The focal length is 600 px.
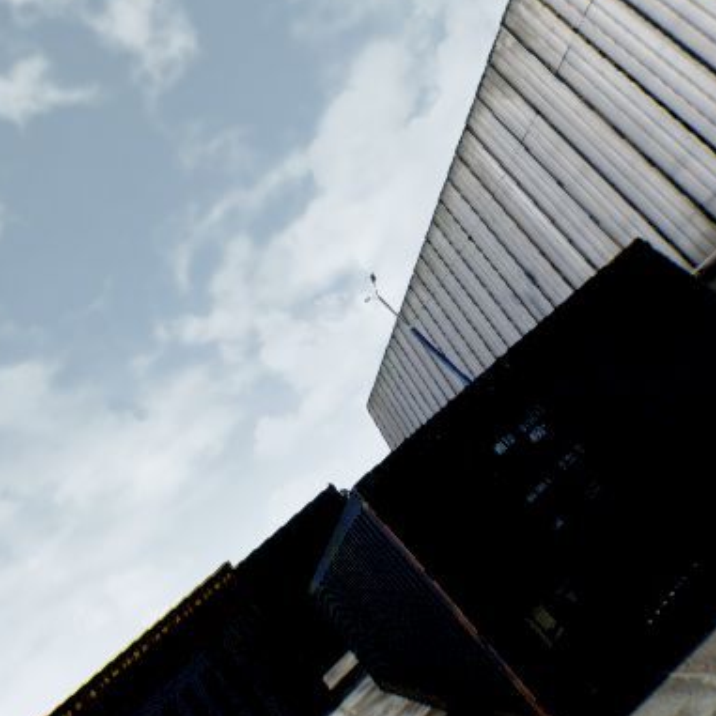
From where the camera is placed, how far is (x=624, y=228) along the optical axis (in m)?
19.1

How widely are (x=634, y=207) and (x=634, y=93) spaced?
10.8 ft

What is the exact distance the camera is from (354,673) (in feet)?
80.4

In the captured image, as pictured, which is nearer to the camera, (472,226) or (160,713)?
(160,713)

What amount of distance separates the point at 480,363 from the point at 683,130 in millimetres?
15862

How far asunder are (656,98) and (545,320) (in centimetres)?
1181

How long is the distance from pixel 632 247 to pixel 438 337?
2494 centimetres

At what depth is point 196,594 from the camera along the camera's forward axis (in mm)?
22926

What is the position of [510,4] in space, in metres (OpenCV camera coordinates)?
(4.72, -11.19, 18.71)

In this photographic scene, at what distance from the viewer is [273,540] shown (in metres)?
26.6

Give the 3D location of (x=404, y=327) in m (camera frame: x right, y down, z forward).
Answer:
(2.63, -2.00, 36.79)

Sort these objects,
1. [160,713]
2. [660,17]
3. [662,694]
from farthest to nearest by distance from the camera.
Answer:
[660,17]
[160,713]
[662,694]

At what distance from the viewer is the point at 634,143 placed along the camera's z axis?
17396 millimetres

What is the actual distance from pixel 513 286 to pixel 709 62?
1155 centimetres

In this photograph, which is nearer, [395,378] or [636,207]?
[636,207]

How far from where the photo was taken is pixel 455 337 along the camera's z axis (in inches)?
1246

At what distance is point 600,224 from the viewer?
65.1ft

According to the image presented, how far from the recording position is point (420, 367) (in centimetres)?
3735

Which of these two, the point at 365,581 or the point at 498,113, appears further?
the point at 498,113

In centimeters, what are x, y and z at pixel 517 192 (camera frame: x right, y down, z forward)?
(574, -619, 2250)

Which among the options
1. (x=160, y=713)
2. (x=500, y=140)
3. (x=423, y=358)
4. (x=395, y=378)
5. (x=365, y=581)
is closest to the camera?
(x=160, y=713)

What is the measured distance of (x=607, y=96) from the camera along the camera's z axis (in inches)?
684

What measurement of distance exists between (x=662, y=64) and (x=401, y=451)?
554 inches
